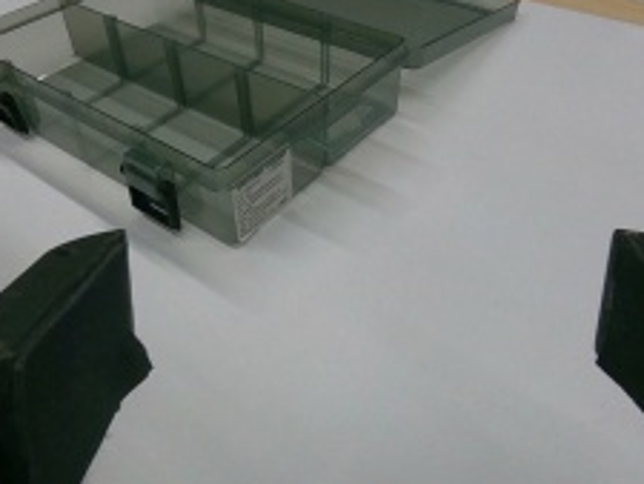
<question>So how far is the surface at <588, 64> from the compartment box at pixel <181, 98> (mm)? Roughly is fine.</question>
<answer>Approx. 230mm.</answer>
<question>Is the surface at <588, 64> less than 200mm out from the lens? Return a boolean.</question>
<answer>False</answer>
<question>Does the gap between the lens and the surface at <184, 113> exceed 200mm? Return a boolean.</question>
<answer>True</answer>
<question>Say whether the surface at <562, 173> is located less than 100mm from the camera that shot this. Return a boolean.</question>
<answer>False</answer>
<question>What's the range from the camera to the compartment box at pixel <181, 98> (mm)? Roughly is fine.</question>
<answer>Approx. 328mm.</answer>
